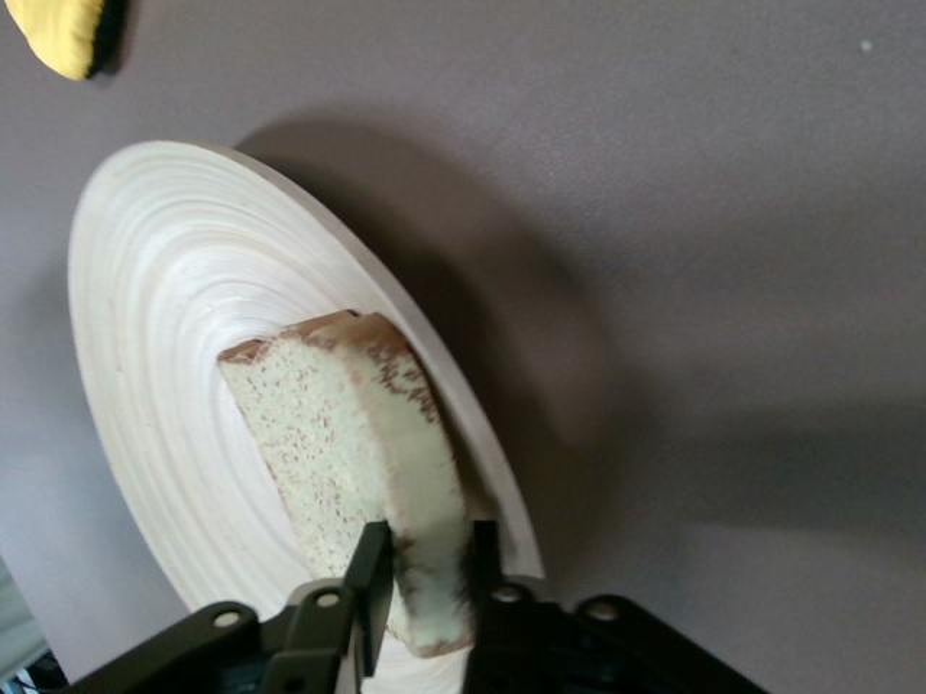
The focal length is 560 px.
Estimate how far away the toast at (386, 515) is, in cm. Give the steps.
Actual span ≈ 10.4 cm
Edges: (300, 323), (448, 651)
Apparent span = sqrt((448 - 300)^2 + (651 - 323)^2) = 360 px
Depth = focal length * actual span / apparent span = 560 * 10.4 / 360 = 16.2 cm
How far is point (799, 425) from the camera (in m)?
0.14
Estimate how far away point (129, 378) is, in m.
0.30
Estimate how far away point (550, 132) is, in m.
0.15
